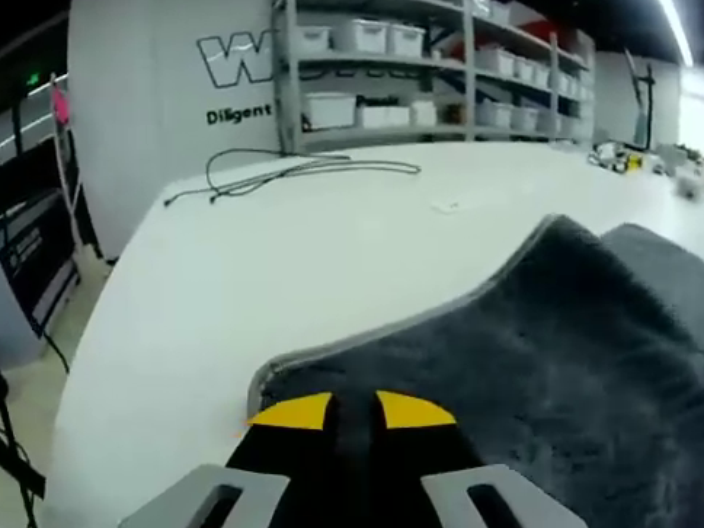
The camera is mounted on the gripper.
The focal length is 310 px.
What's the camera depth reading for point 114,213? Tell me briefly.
Maybe 1942 mm.
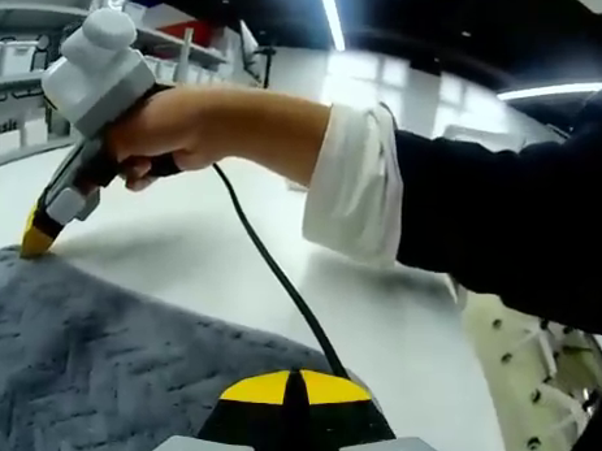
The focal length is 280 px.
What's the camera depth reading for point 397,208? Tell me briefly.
Maybe 203 mm.
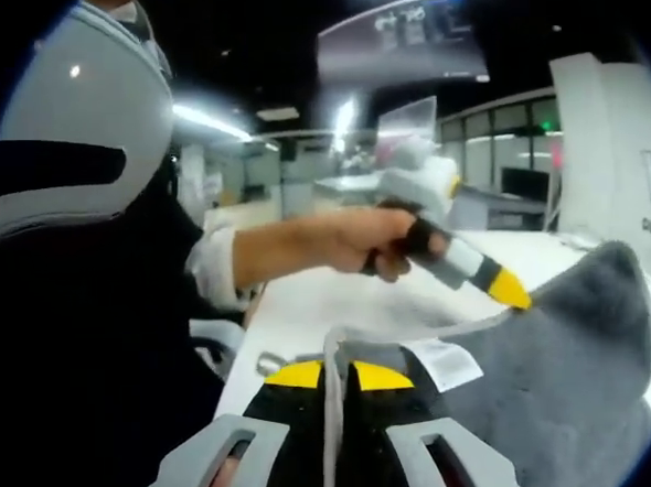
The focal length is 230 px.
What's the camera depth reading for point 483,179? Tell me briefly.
Maybe 3835 mm.
